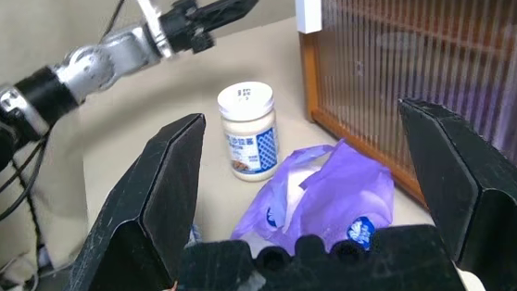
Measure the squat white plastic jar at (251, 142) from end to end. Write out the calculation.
True span ~ 9.9 cm
Endpoints: (243, 82), (257, 181)
Span in the image = sqrt((257 - 243)**2 + (181 - 82)**2) = 100 px
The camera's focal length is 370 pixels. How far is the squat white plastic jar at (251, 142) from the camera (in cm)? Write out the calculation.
Depth = focal length * true span / span in the image = 370 * 9.9 / 100 = 36.6 cm
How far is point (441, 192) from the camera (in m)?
0.082
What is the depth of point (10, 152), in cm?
32.3
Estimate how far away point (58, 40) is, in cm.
79.1
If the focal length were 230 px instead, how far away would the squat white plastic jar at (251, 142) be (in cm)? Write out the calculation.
Depth = focal length * true span / span in the image = 230 * 9.9 / 100 = 22.8 cm
